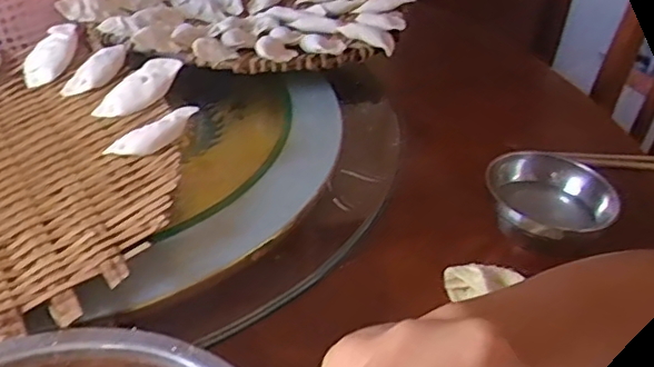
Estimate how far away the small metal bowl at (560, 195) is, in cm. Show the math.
Endpoints: (485, 183), (620, 209)
True size: about 12.0 cm
Size in pixels = sqrt((620 - 485)^2 + (209 - 183)^2) = 137 px
Focal length: about 630 px
Distance from the camera = focal length * true size / size in pixels = 630 * 12.0 / 137 = 55.2 cm
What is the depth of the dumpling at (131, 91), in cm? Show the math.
Endpoints: (97, 117), (177, 59)
True size: about 8.9 cm
Size in pixels = sqrt((177 - 97)^2 + (117 - 59)^2) = 99 px
Distance from the camera = focal length * true size / size in pixels = 630 * 8.9 / 99 = 56.6 cm
